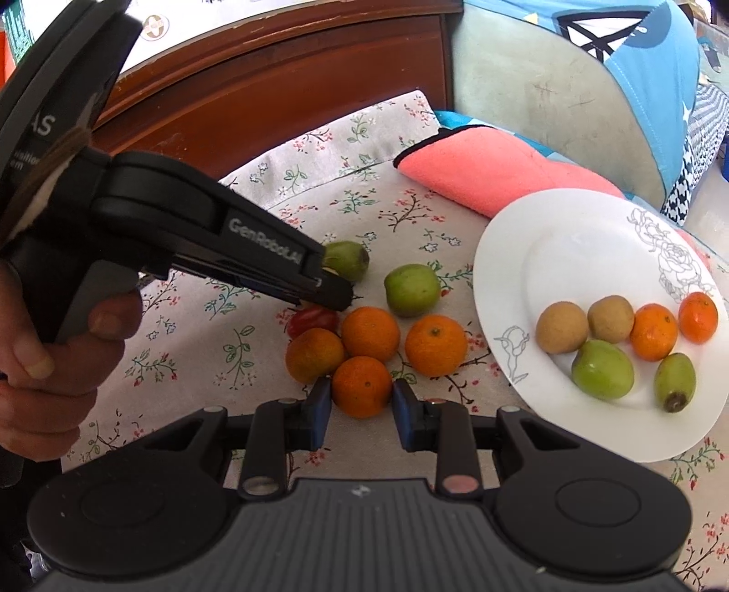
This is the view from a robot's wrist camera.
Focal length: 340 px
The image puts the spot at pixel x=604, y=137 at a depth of 10.2 in.
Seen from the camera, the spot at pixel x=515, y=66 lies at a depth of 11.7 in.
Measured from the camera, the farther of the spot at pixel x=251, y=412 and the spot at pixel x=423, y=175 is the spot at pixel x=423, y=175.
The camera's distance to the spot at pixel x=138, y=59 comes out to 8.4 in.
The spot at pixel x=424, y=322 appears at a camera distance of 6.7 in.
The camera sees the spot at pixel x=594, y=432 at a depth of 5.0 in.
